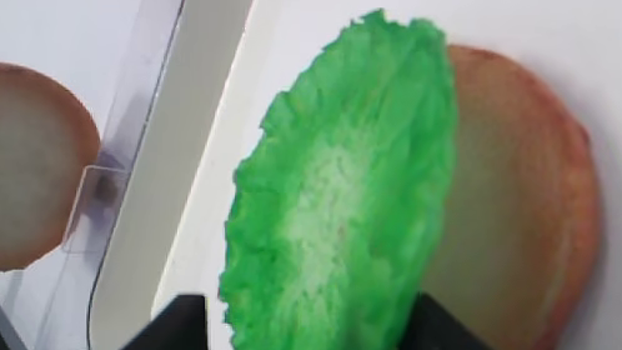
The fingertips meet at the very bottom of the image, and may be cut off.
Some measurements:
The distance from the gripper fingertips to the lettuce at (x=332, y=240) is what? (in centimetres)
~2.0 cm
